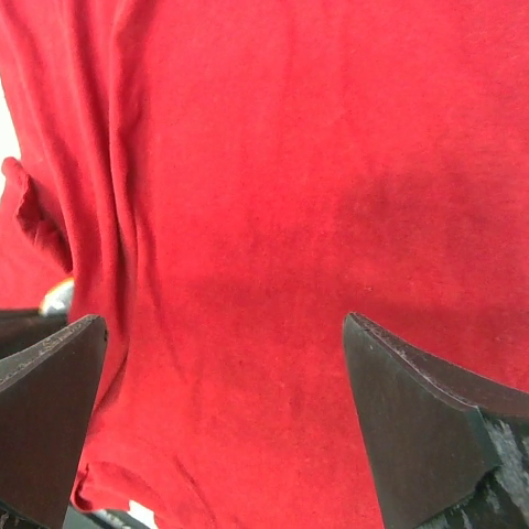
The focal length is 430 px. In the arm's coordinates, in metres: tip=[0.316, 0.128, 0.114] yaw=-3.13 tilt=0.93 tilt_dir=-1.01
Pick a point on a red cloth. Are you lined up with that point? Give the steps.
Red cloth: pixel (248, 171)
Where the gripper would land, going straight down: (332, 285)
Offset right in the picture ≈ -0.050 m
Offset up in the picture ≈ 0.062 m
Picture right, in the arm's axes = (cos(yaw), sin(yaw)) = (cos(-3.13), sin(-3.13)) = (-1.000, -0.012)
Picture up, in the arm's axes = (-sin(yaw), cos(yaw)) = (0.012, -1.000)
Move = offset right · picture right + offset up · picture up = -0.050 · (-1.000, -0.012) + 0.062 · (0.012, -1.000) = (0.051, -0.061) m
New position = tip + move = (0.316, 0.128) + (0.051, -0.061) = (0.367, 0.067) m
Length of the move = √(0.051² + (-0.061)²) = 0.080 m
Lined up (within 0.02 m)? 0.080 ≥ 0.02, so no
